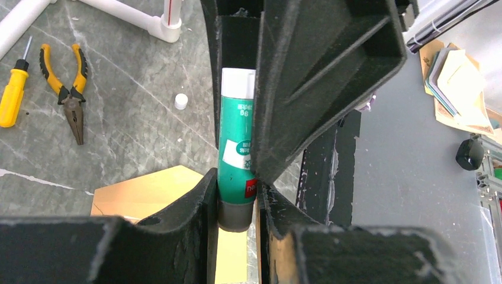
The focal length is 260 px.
(1) Is the gap between the fingertips and the yellow screwdriver at (15, 89) smaller than 70 cm? Answer yes or no.
Solution: yes
(2) Tell me whether the jaws would still fall short of the small white cap at (182, 99) once pushed 58 cm along their axis. Answer yes or no.
Solution: no
(3) whats the distance to the green-and-white glue stick at (235, 177) from the gripper fingers
(Unit: cm)
Solution: Close to 3.7 cm.
(4) Do I correct left or right to get aligned with the small white cap at (182, 99)?
Solution: I'd say left.
